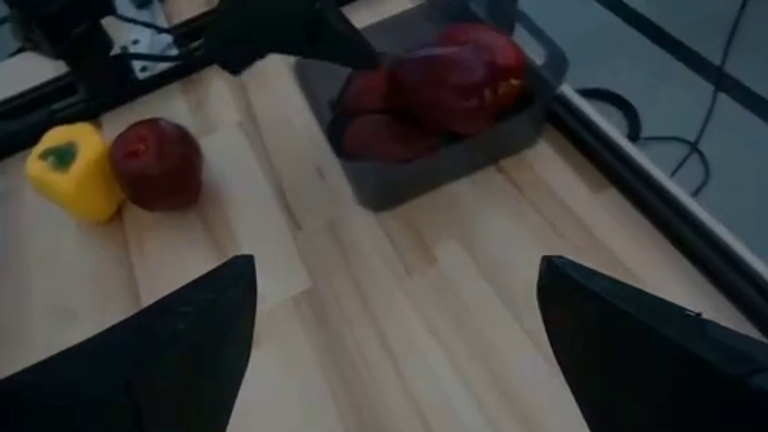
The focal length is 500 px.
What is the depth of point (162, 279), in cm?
42.4
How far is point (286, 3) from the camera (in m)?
0.238
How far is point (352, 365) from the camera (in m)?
0.358
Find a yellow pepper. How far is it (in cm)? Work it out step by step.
Pixel: (69, 171)
Edge pixels: (59, 203), (102, 138)
Size in the image = √((102 − 59)² + (203 − 138)²) = 78 px
Physical size ≈ 6.6 cm
Depth = focal length × physical size / size in the image = 500 × 6.6 / 78 = 42.3 cm
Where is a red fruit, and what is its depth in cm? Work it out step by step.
Pixel: (155, 151)
Edge pixels: (155, 119), (155, 211)
Size in the image = 211 − 119 = 92 px
Physical size ≈ 7.8 cm
Depth = focal length × physical size / size in the image = 500 × 7.8 / 92 = 42.4 cm
